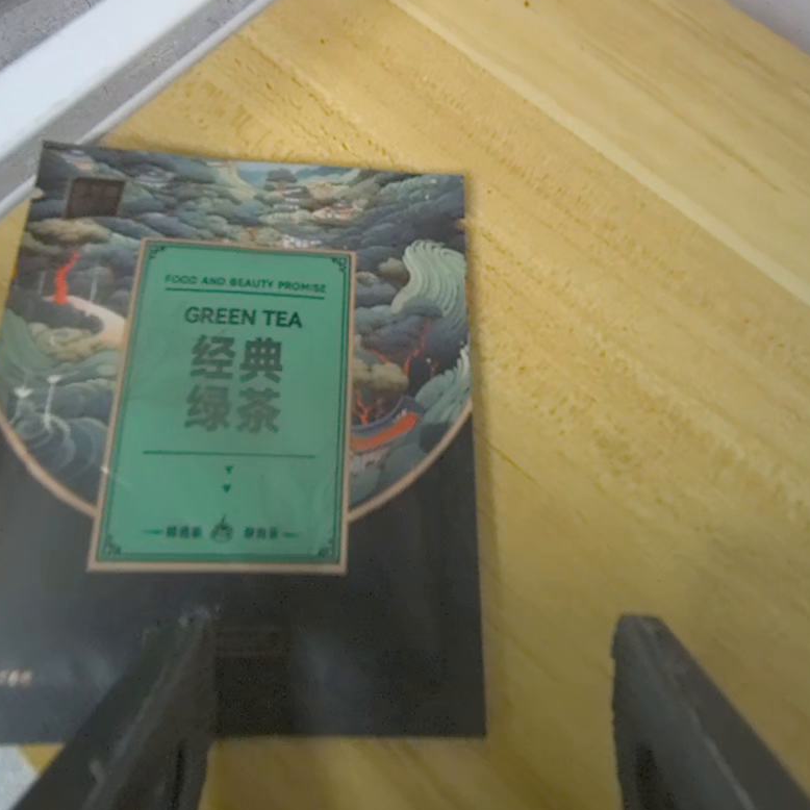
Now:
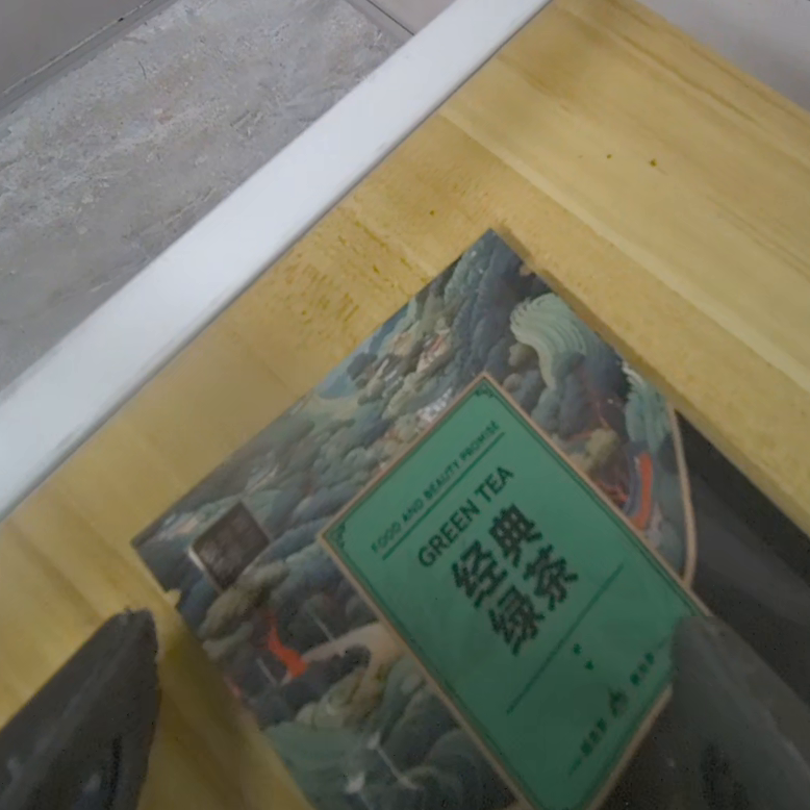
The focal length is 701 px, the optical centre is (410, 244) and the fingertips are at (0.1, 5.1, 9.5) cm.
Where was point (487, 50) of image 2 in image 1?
out of view
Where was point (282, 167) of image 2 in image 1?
out of view
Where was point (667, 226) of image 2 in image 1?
[536, 56]
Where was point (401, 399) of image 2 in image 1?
[282, 219]
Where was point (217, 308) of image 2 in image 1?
[110, 77]
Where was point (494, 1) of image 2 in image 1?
out of view
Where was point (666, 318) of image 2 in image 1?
[528, 128]
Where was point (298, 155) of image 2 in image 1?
out of view
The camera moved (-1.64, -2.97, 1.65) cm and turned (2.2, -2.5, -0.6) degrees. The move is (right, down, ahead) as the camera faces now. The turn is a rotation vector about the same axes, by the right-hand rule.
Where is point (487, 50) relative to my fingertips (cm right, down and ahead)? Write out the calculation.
Same point in image 1: out of view, so can't triangulate
Depth ≈ 12.5 cm
Right of the camera ≈ 1.4 cm
Down from the camera ≈ -3.2 cm
From the fingertips = (right, down, depth) − fingertips = (1.4, -3.2, 12.5) − (0.1, 5.1, 9.5) = (1.3, -8.3, 3.0) cm
Between the fingers? no
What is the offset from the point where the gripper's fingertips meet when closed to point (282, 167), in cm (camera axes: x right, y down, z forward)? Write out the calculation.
Same point in image 1: out of view, so can't triangulate
Depth ≈ 10.9 cm
Right of the camera = (x − centre x) × depth / focal length = (282 − 410) × 10.9 / 701 = -2.0 cm
Down from the camera = (y − centre y) × depth / focal length = (167 − 244) × 10.9 / 701 = -1.2 cm
From the fingertips = (right, down, depth) − fingertips = (-2.0, -1.2, 10.9) − (0.1, 5.1, 9.5) = (-2.1, -6.3, 1.4) cm
Between the fingers? no
